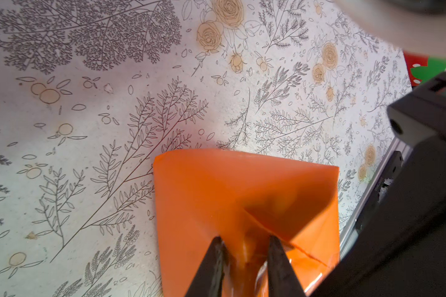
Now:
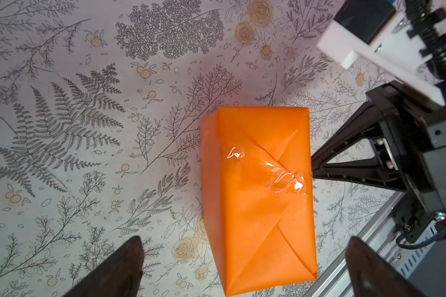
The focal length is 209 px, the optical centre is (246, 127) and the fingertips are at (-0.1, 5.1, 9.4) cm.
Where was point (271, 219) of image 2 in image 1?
out of view
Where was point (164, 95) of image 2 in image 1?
[88, 128]
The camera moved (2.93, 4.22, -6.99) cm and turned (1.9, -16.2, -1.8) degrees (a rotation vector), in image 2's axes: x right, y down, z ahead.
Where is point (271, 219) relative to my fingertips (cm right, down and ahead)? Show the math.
Same point in image 1: out of view, so can't triangulate
Estimated depth ≈ 15.9 cm
Right of the camera ≈ 2.0 cm
Down from the camera ≈ 6.5 cm
Offset = (right, down, depth) - fingertips = (2.0, 6.5, 15.9) - (-0.1, 5.1, 9.4) = (2.1, 1.4, 6.5) cm
Would the fingertips close on that exact spot? no
